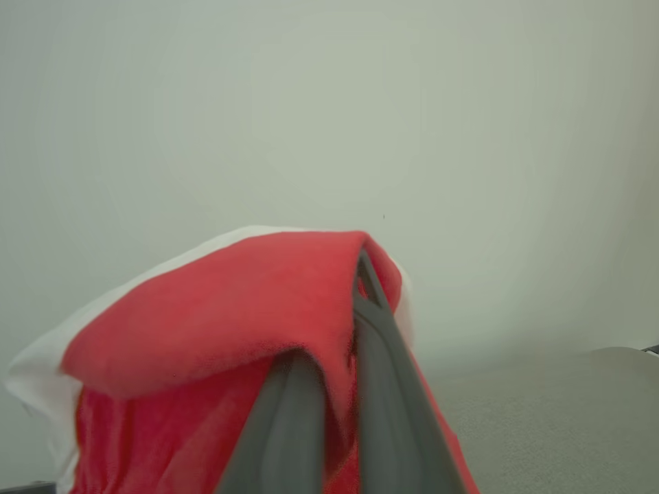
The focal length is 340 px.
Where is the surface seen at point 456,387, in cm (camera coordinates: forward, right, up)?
(58.7, 21.8, -24.3)

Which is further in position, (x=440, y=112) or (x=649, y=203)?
(x=649, y=203)

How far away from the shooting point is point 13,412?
23.17 inches

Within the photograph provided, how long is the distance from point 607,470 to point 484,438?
0.158m

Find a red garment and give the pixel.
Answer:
(215, 309)

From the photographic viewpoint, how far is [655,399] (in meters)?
0.574

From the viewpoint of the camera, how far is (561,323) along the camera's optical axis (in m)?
0.951

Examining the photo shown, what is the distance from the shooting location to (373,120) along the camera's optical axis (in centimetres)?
59.3

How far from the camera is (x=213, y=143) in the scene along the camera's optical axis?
53.4 cm

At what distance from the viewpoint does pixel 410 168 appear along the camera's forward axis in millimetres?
646

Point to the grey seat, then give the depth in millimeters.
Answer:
(572, 411), 541 millimeters

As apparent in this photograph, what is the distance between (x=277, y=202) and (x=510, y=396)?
513mm

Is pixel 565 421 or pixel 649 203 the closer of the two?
pixel 565 421

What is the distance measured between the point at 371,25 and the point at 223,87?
0.832 feet

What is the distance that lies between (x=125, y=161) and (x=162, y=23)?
0.660 ft

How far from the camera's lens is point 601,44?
654 millimetres

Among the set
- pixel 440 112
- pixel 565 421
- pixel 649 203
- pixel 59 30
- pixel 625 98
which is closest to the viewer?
pixel 59 30

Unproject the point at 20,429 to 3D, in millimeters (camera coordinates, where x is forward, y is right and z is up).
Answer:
(604, -578, -342)

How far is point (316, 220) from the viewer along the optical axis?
636 millimetres
